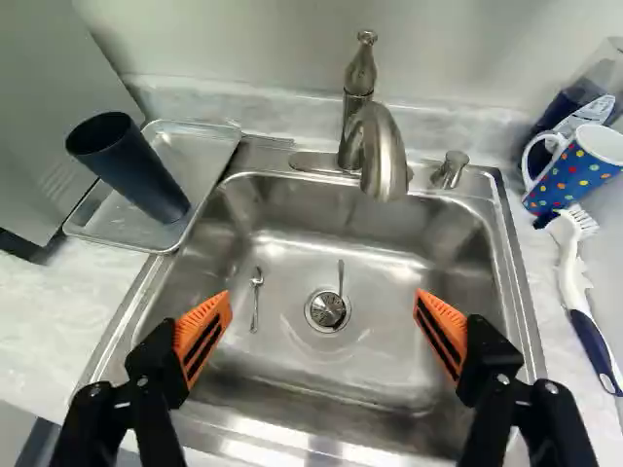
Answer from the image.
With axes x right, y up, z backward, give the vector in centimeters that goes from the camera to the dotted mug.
[37.4, 12.8, -32.3]
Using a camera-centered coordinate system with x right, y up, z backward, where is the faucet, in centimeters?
[5.4, 10.7, -24.4]
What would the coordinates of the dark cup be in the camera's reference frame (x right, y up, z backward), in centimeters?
[-30.3, 16.7, -33.2]
